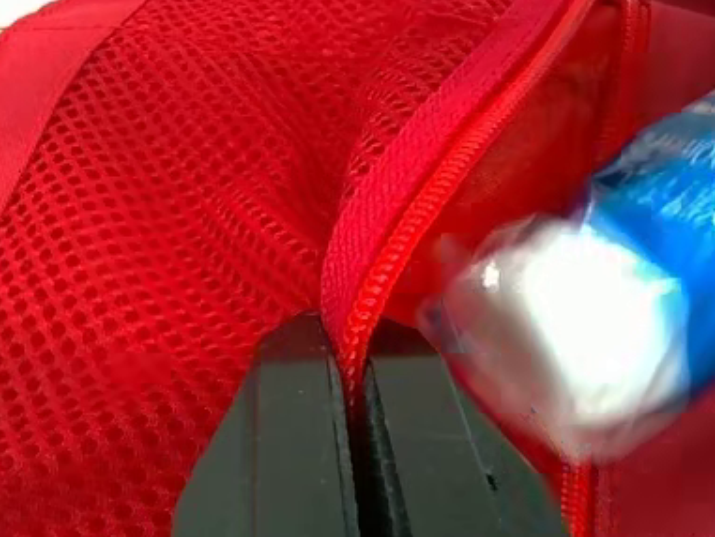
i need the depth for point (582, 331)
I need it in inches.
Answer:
3.7 inches
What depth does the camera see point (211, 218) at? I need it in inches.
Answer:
4.9 inches
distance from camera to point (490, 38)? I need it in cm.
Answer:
12.5 centimeters
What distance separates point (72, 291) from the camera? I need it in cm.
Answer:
11.3 centimeters
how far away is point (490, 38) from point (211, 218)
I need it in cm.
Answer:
5.5 centimeters
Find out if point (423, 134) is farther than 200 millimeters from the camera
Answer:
no
